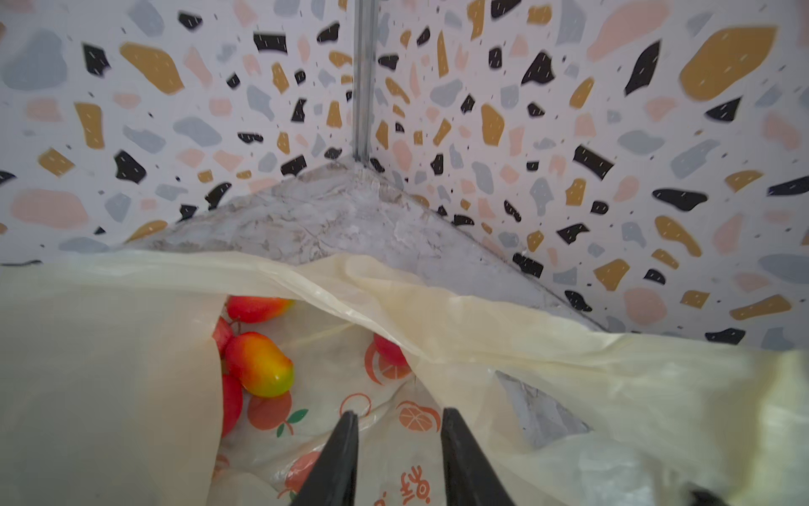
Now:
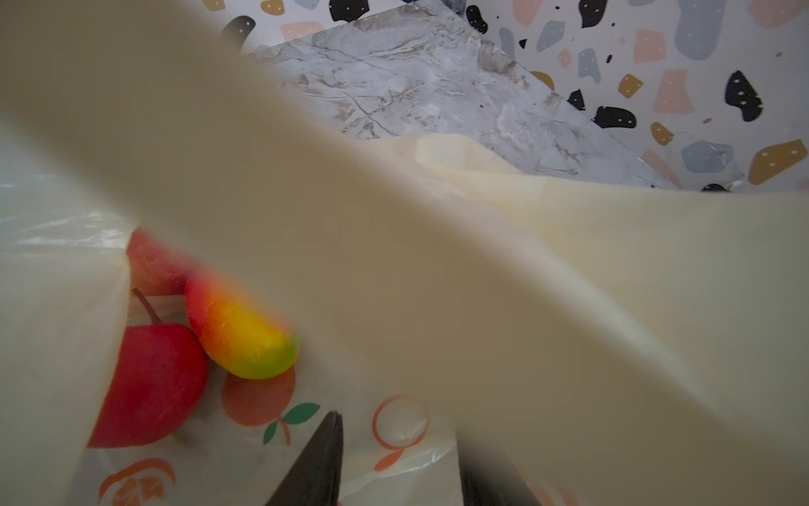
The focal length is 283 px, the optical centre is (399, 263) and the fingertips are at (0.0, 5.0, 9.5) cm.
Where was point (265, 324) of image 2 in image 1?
[279, 361]
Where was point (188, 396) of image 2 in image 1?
[232, 417]
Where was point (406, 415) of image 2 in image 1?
[359, 403]
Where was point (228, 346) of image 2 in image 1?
[259, 377]
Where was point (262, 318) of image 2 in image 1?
[277, 358]
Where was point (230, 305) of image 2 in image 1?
[259, 354]
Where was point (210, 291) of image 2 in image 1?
[245, 348]
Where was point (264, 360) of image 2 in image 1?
[279, 382]
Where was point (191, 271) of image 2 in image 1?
[229, 341]
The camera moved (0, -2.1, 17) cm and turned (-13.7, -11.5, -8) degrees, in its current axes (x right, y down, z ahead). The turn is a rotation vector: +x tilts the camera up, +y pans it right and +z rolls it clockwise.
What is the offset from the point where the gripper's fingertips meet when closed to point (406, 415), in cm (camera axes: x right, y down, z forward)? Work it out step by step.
Match in image 1: (359, 403)
Lens distortion: small
Without the rotation = (359, 403) rotated by (13.7, 11.5, 8) degrees = (404, 323)
Parallax in y = 323 - 415 = -92 px
Pixels from centre = 323 - 263 = 60 px
Depth = (focal length * move down - pixels from centre * move ahead) / parallax = (283 * (-2.1) - 60 * 17) / (-92) = (-594.3 - 1020) / (-92) = -1614.3 / (-92) = 17.5 cm
Right of the camera ~ 0.4 cm
Down from the camera ~ 8.8 cm
From the fingertips = (right, down, depth) - fingertips = (0.4, 8.8, 17.5) - (0.0, 5.0, 9.5) = (0.4, 3.8, 8.0) cm
Between the fingers? no
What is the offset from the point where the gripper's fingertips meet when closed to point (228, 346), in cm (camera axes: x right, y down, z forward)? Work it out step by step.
Match in image 1: (259, 377)
Lens distortion: small
Without the rotation = (259, 377) rotated by (13.7, 11.5, 8) degrees = (322, 285)
Parallax in x = 322 - 228 = 94 px
Pixels from centre = 322 - 399 = -77 px
Depth = (focal length * move right - pixels from centre * move ahead) / parallax = (283 * 0 - (-77) * 17) / 94 = (0 - (-1309)) / 94 = 1309 / 94 = 13.9 cm
Right of the camera ~ -8.4 cm
Down from the camera ~ 3.8 cm
From the fingertips = (right, down, depth) - fingertips = (-8.4, 3.8, 13.9) - (0.0, 5.0, 9.5) = (-8.4, -1.2, 4.4) cm
Between the fingers? no
